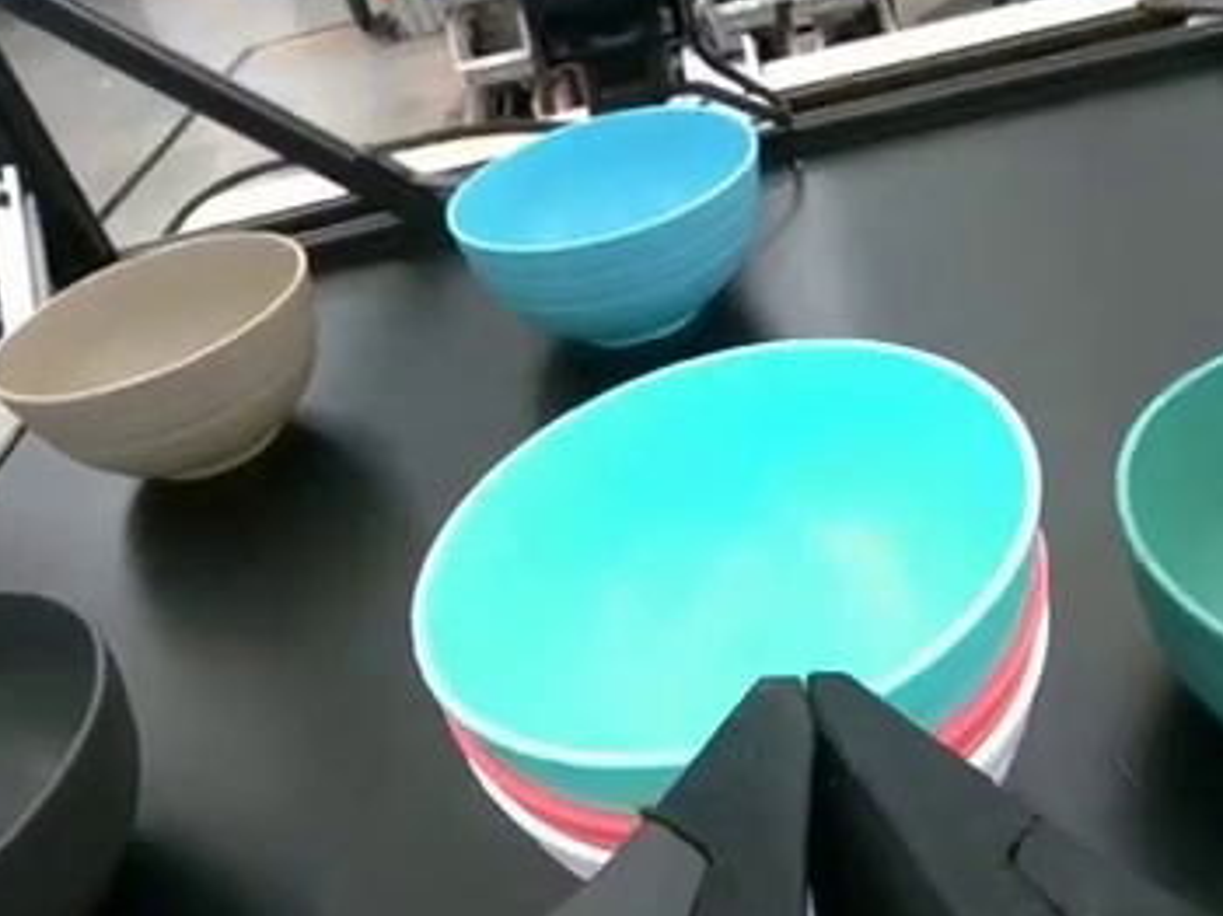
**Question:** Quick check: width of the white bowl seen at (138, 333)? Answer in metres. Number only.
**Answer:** 0.132

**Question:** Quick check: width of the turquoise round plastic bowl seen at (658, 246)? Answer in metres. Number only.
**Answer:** 0.149

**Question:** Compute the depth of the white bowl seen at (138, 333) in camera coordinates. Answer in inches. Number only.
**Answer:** 22.9

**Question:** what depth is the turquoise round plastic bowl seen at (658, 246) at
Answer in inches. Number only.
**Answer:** 19.3

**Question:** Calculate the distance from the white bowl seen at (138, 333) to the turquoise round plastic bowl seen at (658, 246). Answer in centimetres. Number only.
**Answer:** 28.8

